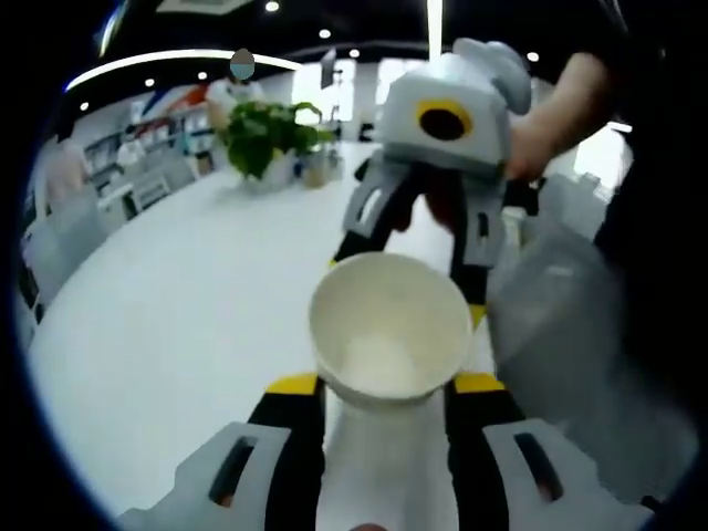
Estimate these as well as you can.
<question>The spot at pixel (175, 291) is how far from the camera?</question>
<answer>28.3cm</answer>
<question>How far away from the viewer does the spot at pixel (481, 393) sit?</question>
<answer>8.0cm</answer>
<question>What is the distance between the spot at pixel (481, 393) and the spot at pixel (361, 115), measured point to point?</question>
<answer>541.2cm</answer>
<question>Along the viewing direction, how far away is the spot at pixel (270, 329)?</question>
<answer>25.7cm</answer>
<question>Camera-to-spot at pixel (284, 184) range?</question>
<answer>67.3cm</answer>
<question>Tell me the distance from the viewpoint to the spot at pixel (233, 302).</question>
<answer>28.3cm</answer>
